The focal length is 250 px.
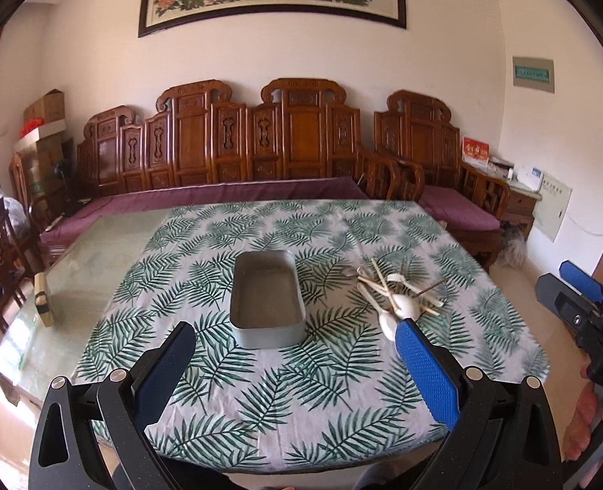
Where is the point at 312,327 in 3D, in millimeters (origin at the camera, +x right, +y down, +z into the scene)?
(21, 146, 421)

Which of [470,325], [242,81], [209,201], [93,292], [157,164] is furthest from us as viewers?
[157,164]

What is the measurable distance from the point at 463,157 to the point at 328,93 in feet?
3.61

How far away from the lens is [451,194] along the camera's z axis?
1.38 meters

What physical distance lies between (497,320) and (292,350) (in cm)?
45.9

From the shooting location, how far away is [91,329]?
1.170 ft

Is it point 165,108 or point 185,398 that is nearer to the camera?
point 185,398

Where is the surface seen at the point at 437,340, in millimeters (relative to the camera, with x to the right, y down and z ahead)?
(254, 174, 385)

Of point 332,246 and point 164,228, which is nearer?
point 332,246

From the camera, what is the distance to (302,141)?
1.42 metres

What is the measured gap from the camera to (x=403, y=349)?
0.339 feet

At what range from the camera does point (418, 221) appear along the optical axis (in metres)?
0.80

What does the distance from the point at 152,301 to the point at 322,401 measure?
391mm

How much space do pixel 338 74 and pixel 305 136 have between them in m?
0.48

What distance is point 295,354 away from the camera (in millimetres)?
372

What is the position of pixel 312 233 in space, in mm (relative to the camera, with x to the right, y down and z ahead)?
(30, -33, 700)

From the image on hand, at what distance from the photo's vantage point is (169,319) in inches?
16.28

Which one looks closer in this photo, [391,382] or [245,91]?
[391,382]

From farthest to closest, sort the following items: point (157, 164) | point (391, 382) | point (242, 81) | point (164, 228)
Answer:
point (157, 164), point (242, 81), point (164, 228), point (391, 382)

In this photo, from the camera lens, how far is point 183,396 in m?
0.29

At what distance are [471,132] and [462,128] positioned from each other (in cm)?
10.7

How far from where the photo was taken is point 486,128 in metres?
1.42

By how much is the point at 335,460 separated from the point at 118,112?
2.03m
